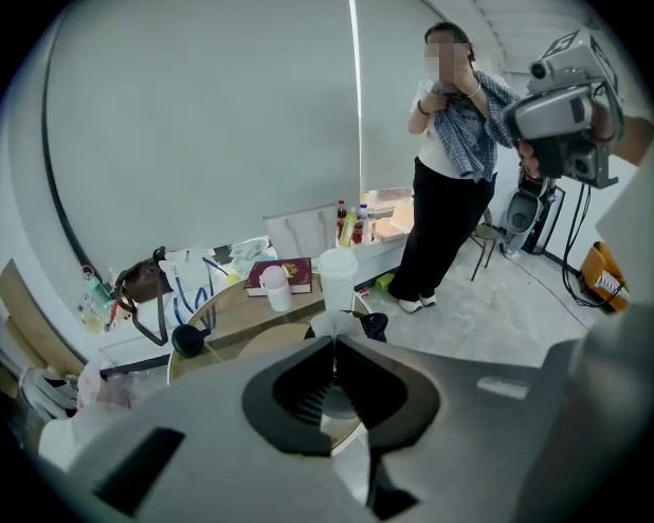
Q: Compute the norm of the vector from the person at <452, 173> to the spot at <404, 208>.
[A] 0.648 m
[B] 1.059 m
[C] 0.397 m
[D] 1.728 m
A: A
Q: Compute the norm of the vector from the spot at <246, 229> to the spot at <430, 149>.
[A] 0.916 m
[B] 3.304 m
[C] 1.740 m
A: A
Q: Compute the norm of the vector from the spot at <213, 300> to the spot at <298, 301>.
[A] 0.525 m
[B] 0.337 m
A: B
Q: Compute the norm of the vector from the spot at <334, 190> to the spot at <410, 139>.
[A] 1.200 m
[B] 0.758 m
A: B
Q: the depth at the spot at <404, 208>?
[A] 0.707 m
[B] 1.106 m
A: B
